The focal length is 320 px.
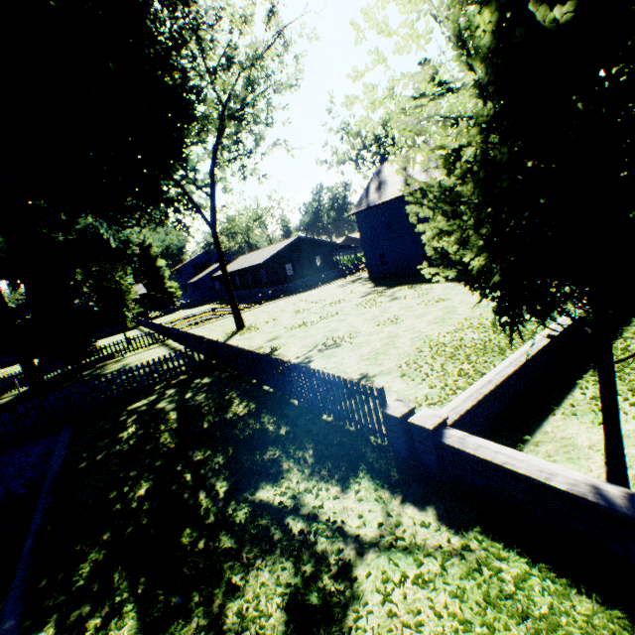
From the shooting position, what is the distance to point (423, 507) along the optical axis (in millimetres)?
4625

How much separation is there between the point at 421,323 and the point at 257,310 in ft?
67.7

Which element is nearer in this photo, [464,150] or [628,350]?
[464,150]

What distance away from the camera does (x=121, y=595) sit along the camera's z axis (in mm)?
4395

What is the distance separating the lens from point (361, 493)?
16.9ft

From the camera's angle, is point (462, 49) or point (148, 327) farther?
point (148, 327)

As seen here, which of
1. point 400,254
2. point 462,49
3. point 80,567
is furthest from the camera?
point 400,254

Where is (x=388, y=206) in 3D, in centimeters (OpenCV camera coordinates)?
(649, -1012, 2903)

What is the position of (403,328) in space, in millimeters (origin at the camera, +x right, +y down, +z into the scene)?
(3620, 481, 13391)

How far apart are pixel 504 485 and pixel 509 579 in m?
1.01

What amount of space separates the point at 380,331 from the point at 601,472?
9530 mm

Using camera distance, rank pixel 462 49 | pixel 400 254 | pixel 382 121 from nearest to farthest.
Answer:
pixel 462 49 < pixel 400 254 < pixel 382 121

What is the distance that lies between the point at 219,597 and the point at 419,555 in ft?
8.51

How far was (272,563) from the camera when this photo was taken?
4.32m

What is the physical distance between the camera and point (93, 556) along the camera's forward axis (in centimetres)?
522

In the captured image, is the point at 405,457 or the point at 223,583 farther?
the point at 405,457

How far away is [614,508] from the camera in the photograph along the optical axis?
3.15 meters

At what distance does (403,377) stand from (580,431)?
4.12m

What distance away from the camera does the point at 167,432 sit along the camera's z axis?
29.9 ft

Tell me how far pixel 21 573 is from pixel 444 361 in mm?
9764

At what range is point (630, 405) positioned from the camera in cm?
559

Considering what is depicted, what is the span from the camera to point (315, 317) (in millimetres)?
20656

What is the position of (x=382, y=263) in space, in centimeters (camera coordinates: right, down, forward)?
(714, -594, 3488)
